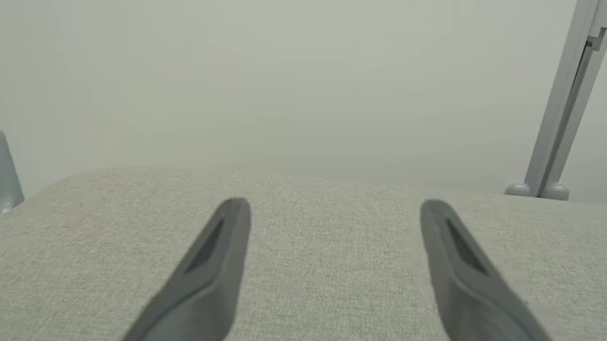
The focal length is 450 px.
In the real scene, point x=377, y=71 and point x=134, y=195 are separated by 420 millimetres, point to point.
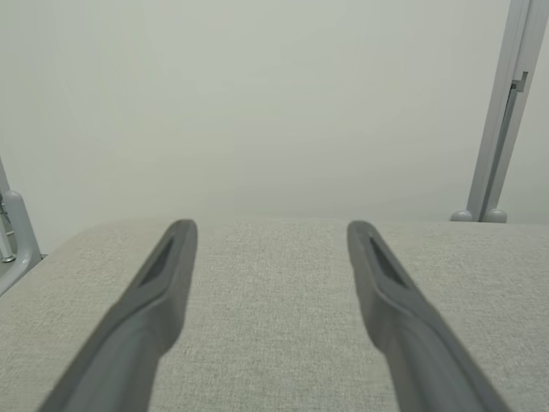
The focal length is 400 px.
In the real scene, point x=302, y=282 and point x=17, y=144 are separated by 772 millimetres, point to point.
